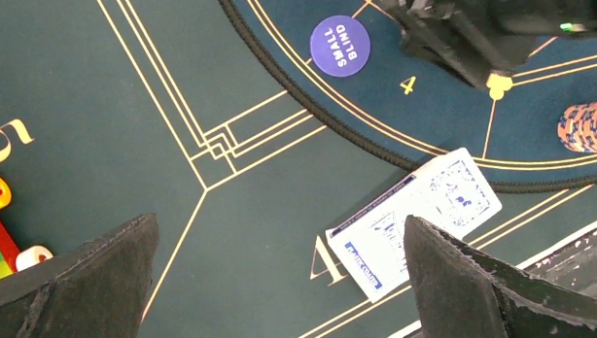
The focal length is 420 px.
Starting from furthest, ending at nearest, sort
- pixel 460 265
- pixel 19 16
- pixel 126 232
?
pixel 19 16 > pixel 126 232 > pixel 460 265

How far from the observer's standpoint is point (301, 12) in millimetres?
321

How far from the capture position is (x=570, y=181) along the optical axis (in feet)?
1.171

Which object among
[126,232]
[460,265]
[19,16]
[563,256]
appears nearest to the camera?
[460,265]

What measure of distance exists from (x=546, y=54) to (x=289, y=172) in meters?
0.236

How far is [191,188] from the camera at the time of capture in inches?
13.30

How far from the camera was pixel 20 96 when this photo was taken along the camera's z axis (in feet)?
1.042

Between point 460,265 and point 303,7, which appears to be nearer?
point 460,265

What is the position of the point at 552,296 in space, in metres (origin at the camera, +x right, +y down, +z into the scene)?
(0.048, 0.024, 0.078)

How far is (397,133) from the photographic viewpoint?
1.117ft

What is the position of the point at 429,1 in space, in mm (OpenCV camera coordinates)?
(64, -82, 201)

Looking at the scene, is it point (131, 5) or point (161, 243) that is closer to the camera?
point (131, 5)

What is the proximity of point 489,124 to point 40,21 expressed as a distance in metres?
0.364

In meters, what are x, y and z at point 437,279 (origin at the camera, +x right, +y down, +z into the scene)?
(0.037, 0.030, 0.113)

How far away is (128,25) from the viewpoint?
31.6cm

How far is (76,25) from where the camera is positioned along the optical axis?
1.028ft

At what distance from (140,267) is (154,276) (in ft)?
0.764

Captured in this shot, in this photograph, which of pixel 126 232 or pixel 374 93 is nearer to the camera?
pixel 126 232

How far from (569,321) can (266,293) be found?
0.313m

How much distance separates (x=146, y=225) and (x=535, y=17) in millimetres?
189

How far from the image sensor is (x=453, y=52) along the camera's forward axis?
0.782ft

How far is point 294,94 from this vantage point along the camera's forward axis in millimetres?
330

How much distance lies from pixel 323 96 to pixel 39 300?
27.4cm
